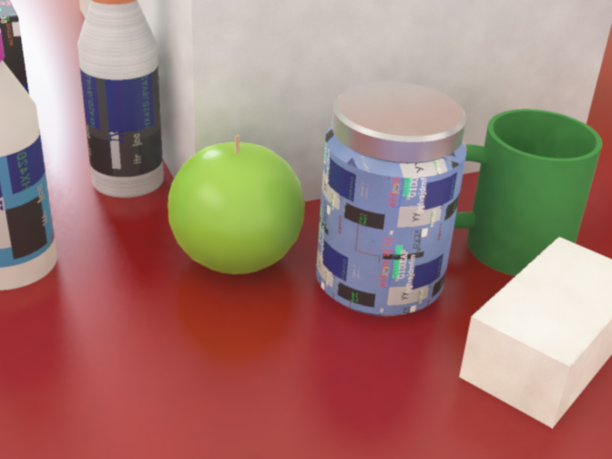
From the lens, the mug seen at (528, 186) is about 18.7 inches away.
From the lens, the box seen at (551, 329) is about 15.8 inches away.
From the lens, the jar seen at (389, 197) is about 16.6 inches away.
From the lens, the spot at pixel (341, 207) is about 17.3 inches away.
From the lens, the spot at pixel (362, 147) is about 16.4 inches away.
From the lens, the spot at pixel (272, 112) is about 20.5 inches away.
